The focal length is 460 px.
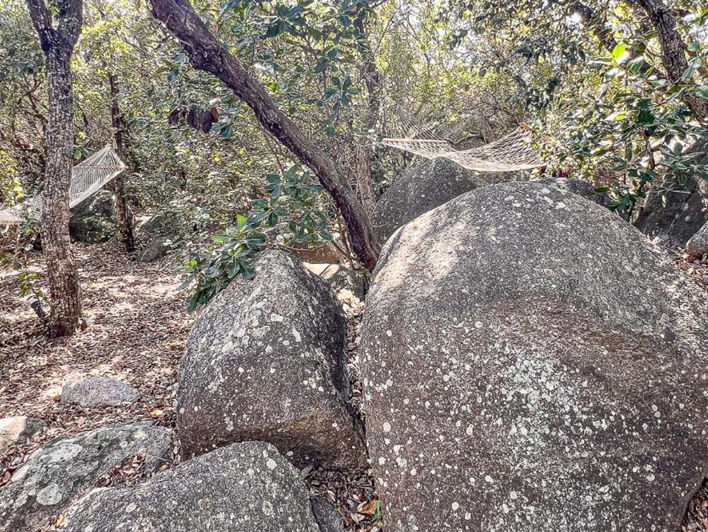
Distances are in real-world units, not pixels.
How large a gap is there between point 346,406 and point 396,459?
471mm

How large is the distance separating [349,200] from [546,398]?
252 cm

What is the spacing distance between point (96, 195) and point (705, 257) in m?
11.4

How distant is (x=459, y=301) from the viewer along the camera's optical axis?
2.19 meters

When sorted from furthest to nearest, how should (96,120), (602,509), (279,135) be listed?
(96,120)
(279,135)
(602,509)

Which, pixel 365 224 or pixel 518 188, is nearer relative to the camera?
pixel 518 188

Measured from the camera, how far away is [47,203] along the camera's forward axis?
193 inches

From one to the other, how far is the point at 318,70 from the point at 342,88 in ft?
0.76

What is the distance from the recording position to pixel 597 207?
2431mm

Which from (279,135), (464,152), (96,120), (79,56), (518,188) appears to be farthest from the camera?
(96,120)

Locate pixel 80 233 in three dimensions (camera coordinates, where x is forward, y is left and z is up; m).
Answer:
(10.43, 5.83, 0.81)

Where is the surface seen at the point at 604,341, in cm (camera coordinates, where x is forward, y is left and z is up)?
(204, -113, -32)

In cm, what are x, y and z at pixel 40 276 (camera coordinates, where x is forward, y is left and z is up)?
(650, 410, -6)

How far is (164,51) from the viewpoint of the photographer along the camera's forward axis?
4774 mm

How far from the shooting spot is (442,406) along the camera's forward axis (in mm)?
2117

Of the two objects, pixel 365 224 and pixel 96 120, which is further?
pixel 96 120

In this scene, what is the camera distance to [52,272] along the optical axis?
5088 millimetres

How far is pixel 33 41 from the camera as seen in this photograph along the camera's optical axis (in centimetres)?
716

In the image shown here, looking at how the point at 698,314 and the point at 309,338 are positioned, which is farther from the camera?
the point at 309,338

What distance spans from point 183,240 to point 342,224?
2.26 m

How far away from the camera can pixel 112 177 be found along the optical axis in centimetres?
750

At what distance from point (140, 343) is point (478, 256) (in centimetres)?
378

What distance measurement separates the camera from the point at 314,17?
10.8 feet
